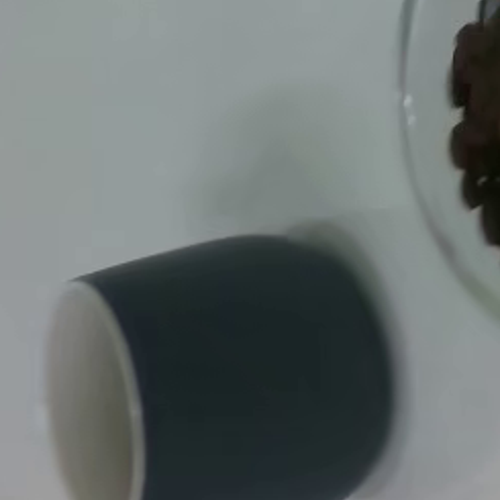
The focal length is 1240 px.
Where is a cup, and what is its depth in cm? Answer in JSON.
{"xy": [221, 370], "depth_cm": 35.3}
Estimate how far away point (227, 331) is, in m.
0.36
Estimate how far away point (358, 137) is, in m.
0.40
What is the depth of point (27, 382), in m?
0.69
